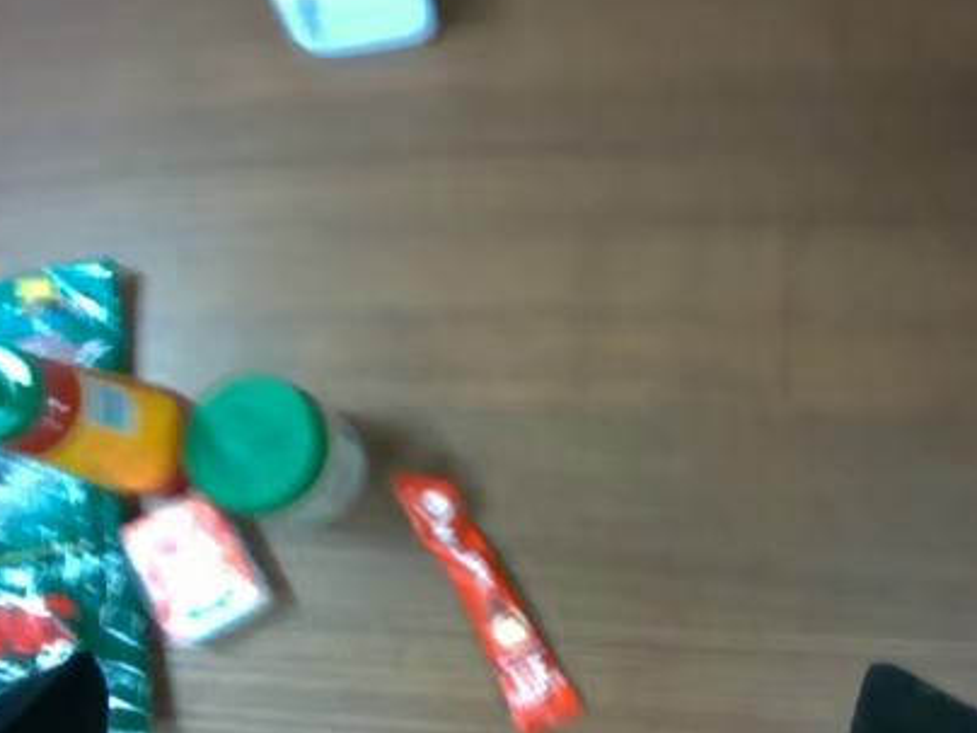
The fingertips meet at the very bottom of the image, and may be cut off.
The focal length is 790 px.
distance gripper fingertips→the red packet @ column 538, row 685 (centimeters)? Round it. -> 32
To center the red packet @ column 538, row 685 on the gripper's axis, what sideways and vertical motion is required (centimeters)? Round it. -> 3 right, then 22 down
